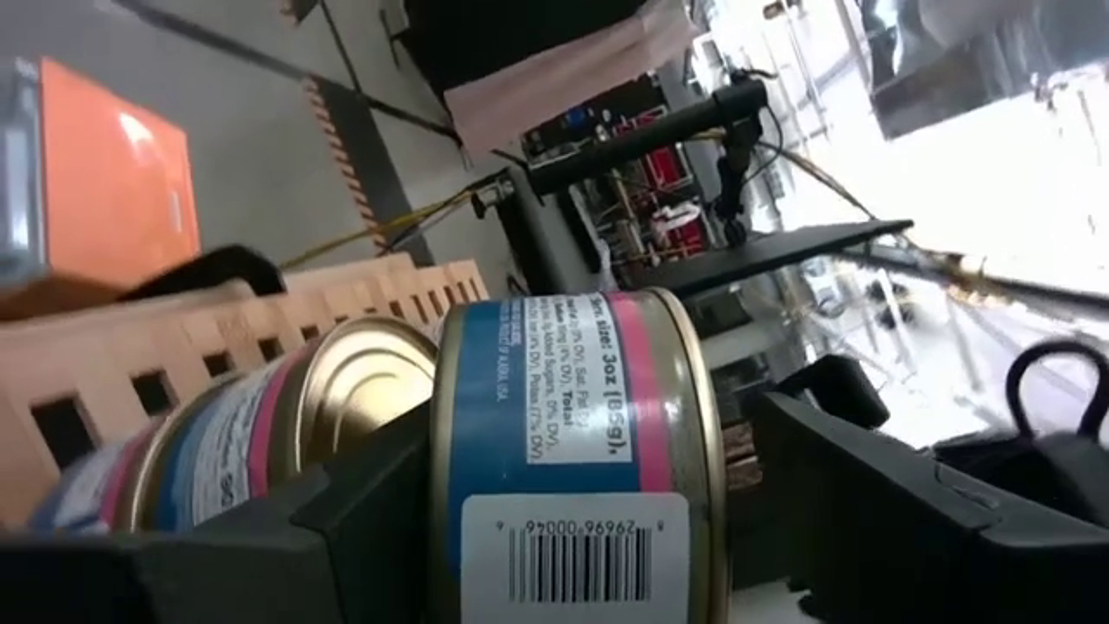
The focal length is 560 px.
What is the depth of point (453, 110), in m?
3.65
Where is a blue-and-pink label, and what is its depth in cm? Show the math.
Pixel: (572, 451)
Edges: (452, 437), (668, 422)
Apparent span = sqrt((668 - 452)^2 + (437 - 422)^2) = 217 px
Real span: about 3.2 cm
Depth = focal length * real span / apparent span = 560 * 3.2 / 217 = 8.3 cm
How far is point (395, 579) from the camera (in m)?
0.07
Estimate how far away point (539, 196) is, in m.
0.95
